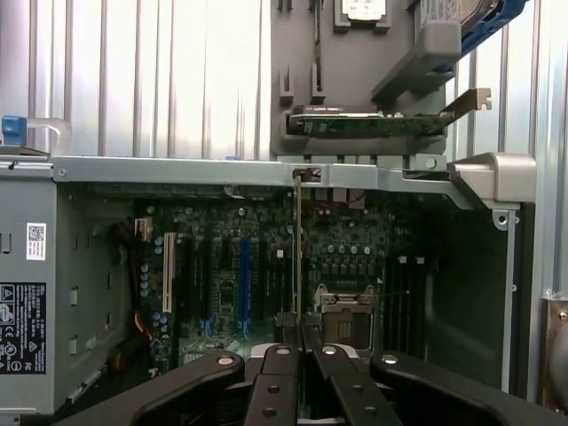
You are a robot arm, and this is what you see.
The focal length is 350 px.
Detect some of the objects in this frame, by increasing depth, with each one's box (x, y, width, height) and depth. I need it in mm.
- green computer motherboard: [137, 189, 286, 184]; 390 mm
- gray plastic holder: [279, 67, 15, 40]; 392 mm
- gray plastic holder: [334, 0, 58, 34]; 393 mm

